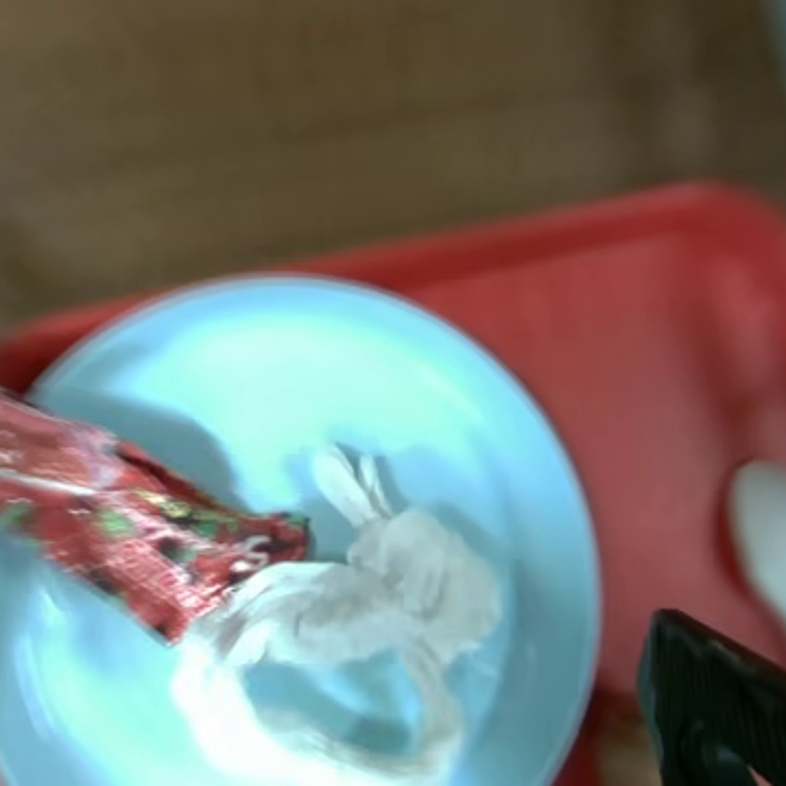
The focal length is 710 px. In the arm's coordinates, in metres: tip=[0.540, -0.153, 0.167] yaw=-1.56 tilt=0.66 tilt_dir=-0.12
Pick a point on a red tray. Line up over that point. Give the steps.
Red tray: at (651, 302)
Spot straight below the gripper: (254, 581)
Offset right in the image: about 0.159 m
Offset up in the image: about 0.109 m
Image right, in the arm's axes = (cos(yaw), sin(yaw)) = (cos(-1.56), sin(-1.56)) = (0.011, -1.000)
Image up, in the arm's axes = (-sin(yaw), cos(yaw)) = (1.000, 0.011)
Move = offset right * image right + offset up * image up = 0.159 * (0.011, -1.000) + 0.109 * (1.000, 0.011) = (0.111, -0.158) m
Target = tip + move = (0.540, -0.153) + (0.111, -0.158) = (0.651, -0.311) m
Distance to move = sqrt(0.111^2 + (-0.158)^2) = 0.193 m
Lined up before the move (within 0.02 m)? 0.193 >= 0.02, so no
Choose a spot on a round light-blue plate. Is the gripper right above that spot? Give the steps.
Round light-blue plate: at (258, 370)
Spot straight below the gripper: (254, 581)
Offset right in the image: about 0.000 m
Offset up in the image: about 0.075 m
Image right, in the arm's axes = (cos(yaw), sin(yaw)) = (cos(-1.56), sin(-1.56)) = (0.011, -1.000)
Image up, in the arm's axes = (-sin(yaw), cos(yaw)) = (1.000, 0.011)
Move = offset right * image right + offset up * image up = 0.000 * (0.011, -1.000) + 0.075 * (1.000, 0.011) = (0.075, 0.001) m
Target = tip + move = (0.540, -0.153) + (0.075, 0.001) = (0.615, -0.152) m
Distance to move = sqrt(0.075^2 + 0.001^2) = 0.075 m
Lined up (within 0.02 m)? 0.075 >= 0.02, so no
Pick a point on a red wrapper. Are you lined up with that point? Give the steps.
Red wrapper: at (29, 468)
Spot straight below the gripper: (254, 581)
Offset right in the image: about -0.072 m
Offset up in the image: about 0.035 m
Image right, in the arm's axes = (cos(yaw), sin(yaw)) = (cos(-1.56), sin(-1.56)) = (0.011, -1.000)
Image up, in the arm's axes = (-sin(yaw), cos(yaw)) = (1.000, 0.011)
Move = offset right * image right + offset up * image up = -0.072 * (0.011, -1.000) + 0.035 * (1.000, 0.011) = (0.034, 0.072) m
Target = tip + move = (0.540, -0.153) + (0.034, 0.072) = (0.574, -0.081) m
Distance to move = sqrt(0.034^2 + 0.072^2) = 0.080 m
Lined up (within 0.02 m)? 0.080 >= 0.02, so no
